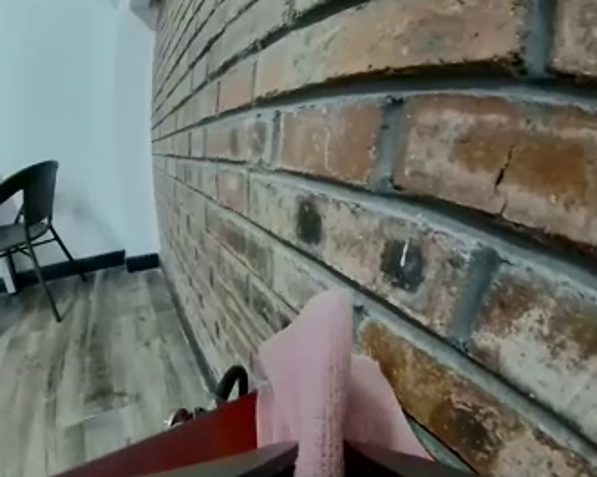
* **camera range to the surface at (246, 168) (cm):** 30
* **3D distance between the surface at (295, 219) and the surface at (341, 235) (cm):** 6
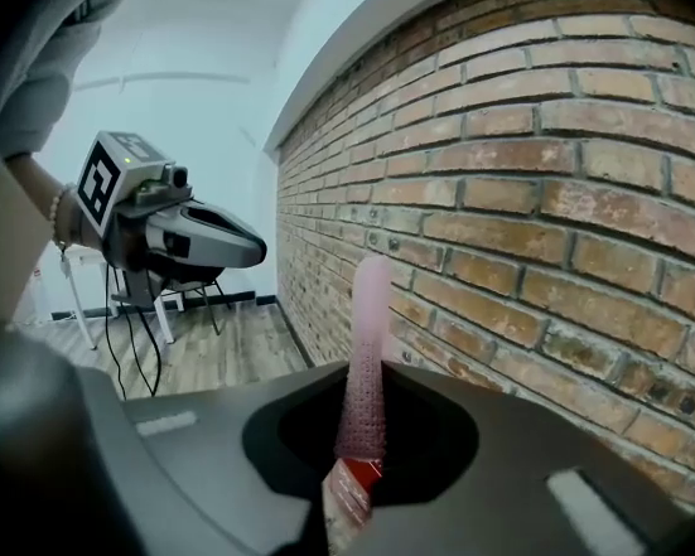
* **camera range to the surface at (290, 217) (cm):** 117
* **3D distance between the surface at (283, 214) and the surface at (211, 346) (cm):** 109
